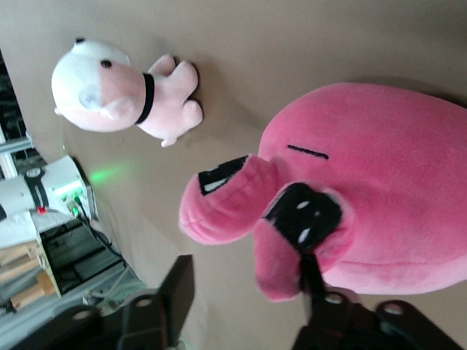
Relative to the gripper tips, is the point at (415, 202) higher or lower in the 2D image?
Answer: In the 2D image, the point at (415, 202) appears higher than the gripper tips.
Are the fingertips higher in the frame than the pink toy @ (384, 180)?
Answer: No.
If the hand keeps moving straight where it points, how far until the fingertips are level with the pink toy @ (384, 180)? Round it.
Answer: In the pointing direction, the distance still to close between the jaws and the pink toy @ (384, 180) is 3 cm.
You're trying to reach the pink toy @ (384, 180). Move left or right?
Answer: To reach the pink toy @ (384, 180), the hand has to go right.
